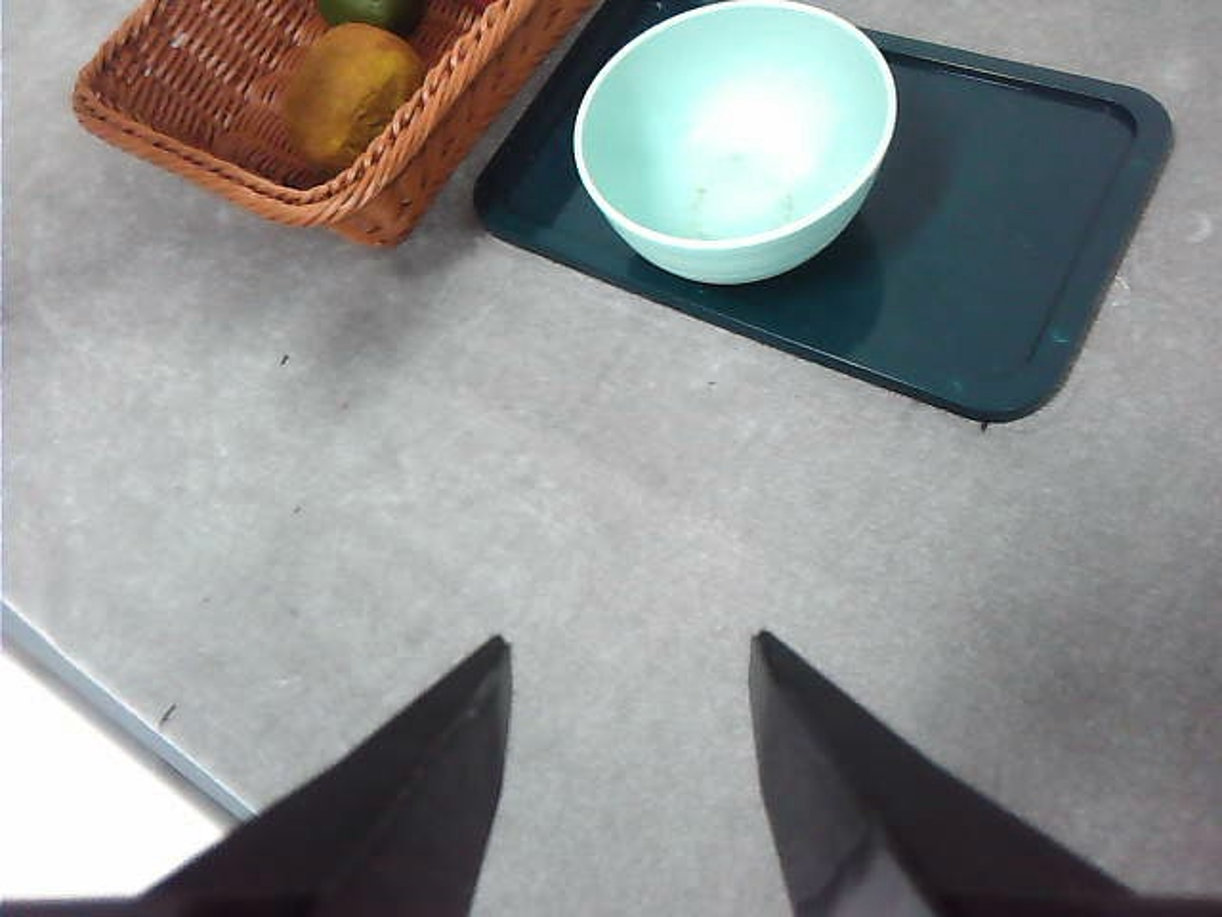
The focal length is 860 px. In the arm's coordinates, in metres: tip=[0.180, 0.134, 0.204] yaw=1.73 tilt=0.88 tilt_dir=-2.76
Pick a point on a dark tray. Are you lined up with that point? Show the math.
Dark tray: at (1032, 249)
Where the gripper would land, going straight down: (767, 803)
Error right in the image ≈ 0.118 m
Error up in the image ≈ 0.201 m
Image right, in the arm's axes = (cos(yaw), sin(yaw)) = (cos(1.73), sin(1.73)) = (-0.159, 0.987)
Image up, in the arm's axes = (-sin(yaw), cos(yaw)) = (-0.987, -0.159)
Move = error right × image right + error up × image up = 0.118 × (-0.159, 0.987) + 0.201 × (-0.987, -0.159) = (-0.217, 0.085) m
New position = tip + move = (0.180, 0.134) + (-0.217, 0.085) = (-0.037, 0.219) m
Length of the move = √((-0.217)² + 0.085²) = 0.233 m
Lined up (within 0.02 m)? 0.233 ≥ 0.02, so no
